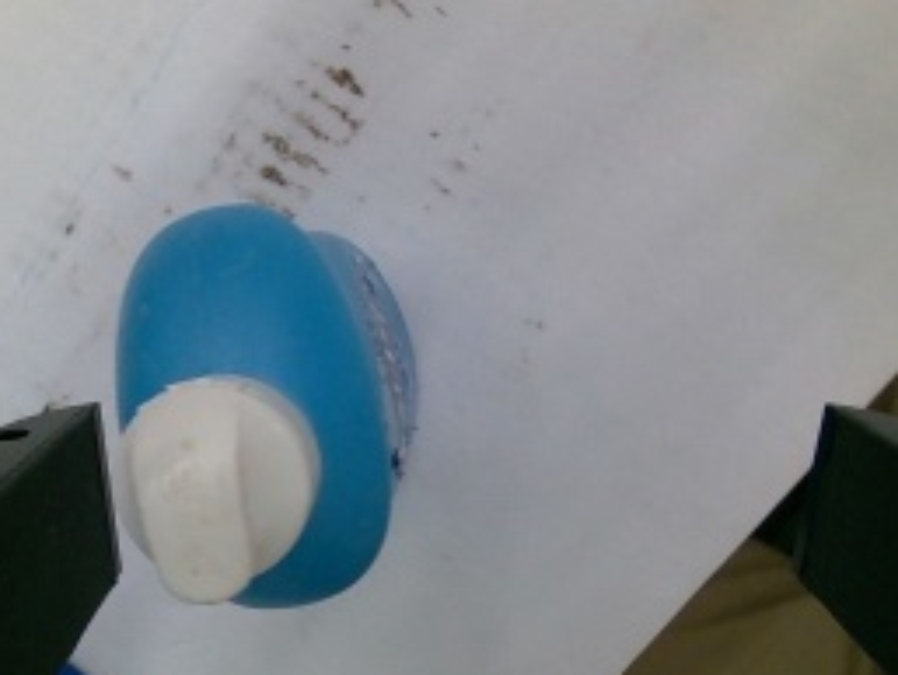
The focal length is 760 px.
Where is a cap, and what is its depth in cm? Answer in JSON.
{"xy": [218, 491], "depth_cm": 11.2}
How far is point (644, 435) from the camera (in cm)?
30.2
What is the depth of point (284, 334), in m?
0.136
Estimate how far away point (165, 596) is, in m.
0.326
